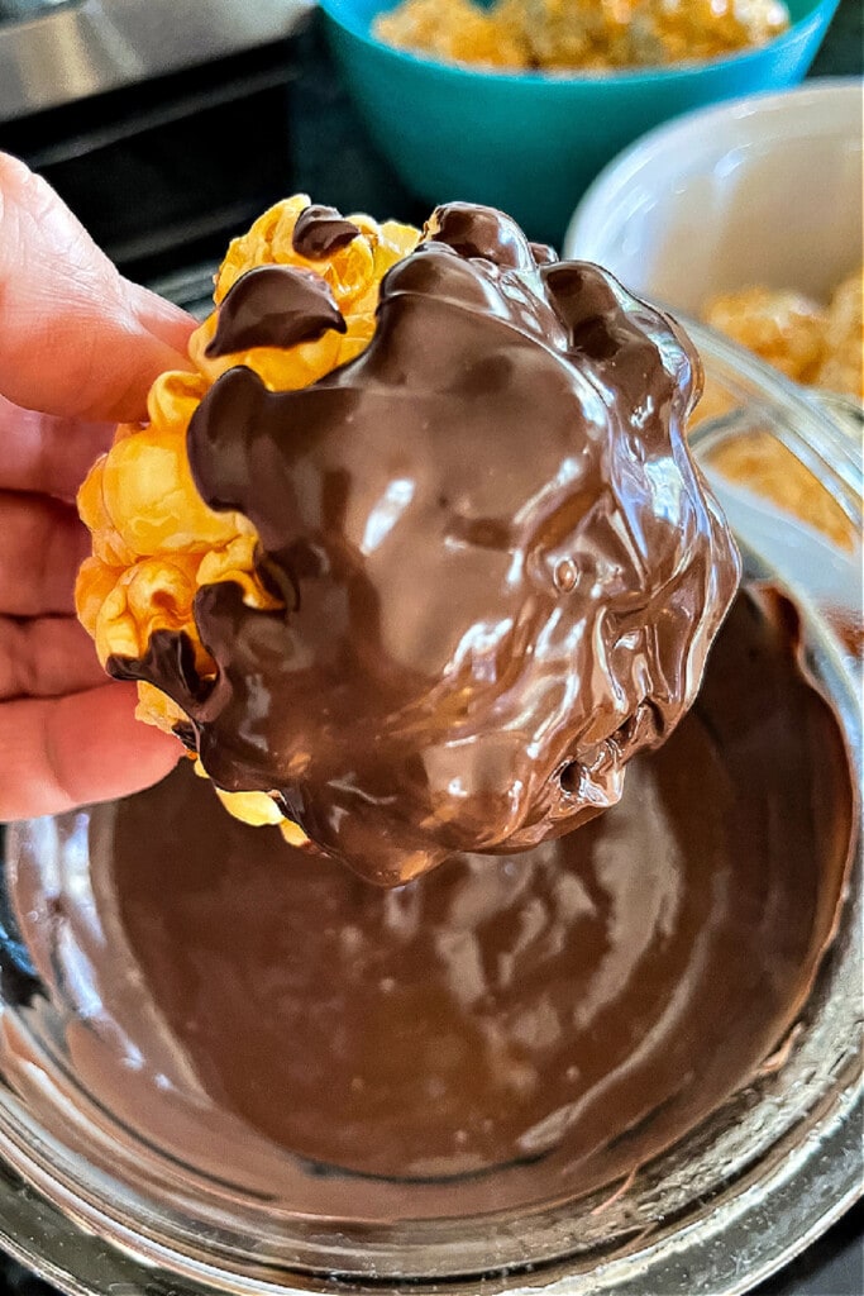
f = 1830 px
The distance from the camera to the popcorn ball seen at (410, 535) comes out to 194 millimeters.
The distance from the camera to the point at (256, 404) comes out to 198 millimeters.
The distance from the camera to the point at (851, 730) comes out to 280 millimeters.
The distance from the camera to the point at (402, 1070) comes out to 260 millimeters.
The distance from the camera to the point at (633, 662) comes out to 218 millimeters.
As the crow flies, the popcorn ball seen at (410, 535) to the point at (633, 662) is 38 millimeters.
